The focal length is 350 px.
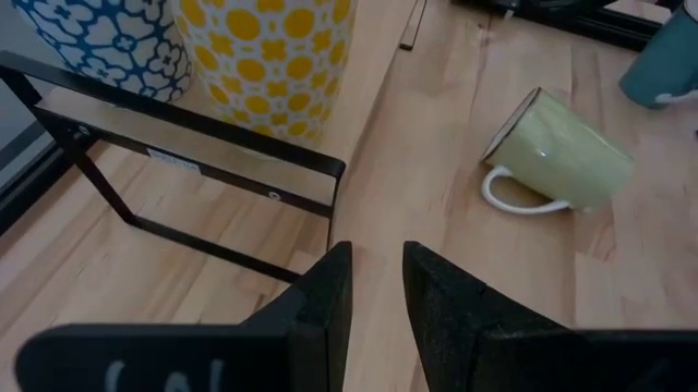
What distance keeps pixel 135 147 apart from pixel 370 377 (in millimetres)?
245

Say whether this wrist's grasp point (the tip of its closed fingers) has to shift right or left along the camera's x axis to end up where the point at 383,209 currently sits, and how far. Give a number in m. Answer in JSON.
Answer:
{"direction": "right", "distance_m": 0.024}

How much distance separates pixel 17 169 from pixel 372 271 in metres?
0.35

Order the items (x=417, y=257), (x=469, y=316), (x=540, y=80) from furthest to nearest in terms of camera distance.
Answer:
(x=540, y=80) → (x=417, y=257) → (x=469, y=316)

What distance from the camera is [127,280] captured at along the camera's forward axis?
310 millimetres

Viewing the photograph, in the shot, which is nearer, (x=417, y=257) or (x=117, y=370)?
(x=117, y=370)

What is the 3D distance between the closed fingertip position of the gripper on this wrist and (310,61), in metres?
0.09

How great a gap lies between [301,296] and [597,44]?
73.4 centimetres

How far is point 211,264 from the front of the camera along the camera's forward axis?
326mm

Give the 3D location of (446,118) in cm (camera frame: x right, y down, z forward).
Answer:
(12.4, -10.7, 45.9)

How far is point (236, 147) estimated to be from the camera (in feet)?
0.70

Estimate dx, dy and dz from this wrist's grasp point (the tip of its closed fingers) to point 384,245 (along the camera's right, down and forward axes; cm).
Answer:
(2.3, 2.7, 24.5)

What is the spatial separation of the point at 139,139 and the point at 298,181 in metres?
0.10

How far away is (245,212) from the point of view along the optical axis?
0.36 m

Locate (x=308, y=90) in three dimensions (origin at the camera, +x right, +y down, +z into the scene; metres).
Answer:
(-0.021, -0.052, 0.167)

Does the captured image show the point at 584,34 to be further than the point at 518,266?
Yes

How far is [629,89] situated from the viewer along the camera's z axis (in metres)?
0.52

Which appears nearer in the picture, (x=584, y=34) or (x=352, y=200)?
(x=352, y=200)

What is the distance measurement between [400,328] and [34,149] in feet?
1.30

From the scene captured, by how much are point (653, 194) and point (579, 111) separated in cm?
14.4

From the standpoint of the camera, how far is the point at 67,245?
0.32m

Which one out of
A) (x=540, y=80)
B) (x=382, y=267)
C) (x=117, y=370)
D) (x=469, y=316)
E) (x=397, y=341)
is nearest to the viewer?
(x=117, y=370)

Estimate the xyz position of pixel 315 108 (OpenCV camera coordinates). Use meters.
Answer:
(-0.019, -0.048, 0.183)

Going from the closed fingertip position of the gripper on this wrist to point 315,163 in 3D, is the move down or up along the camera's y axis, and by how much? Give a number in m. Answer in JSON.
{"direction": "up", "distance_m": 0.037}

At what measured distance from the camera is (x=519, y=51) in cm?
55.7

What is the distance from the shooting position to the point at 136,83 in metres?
0.20

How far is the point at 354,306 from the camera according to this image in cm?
32.0
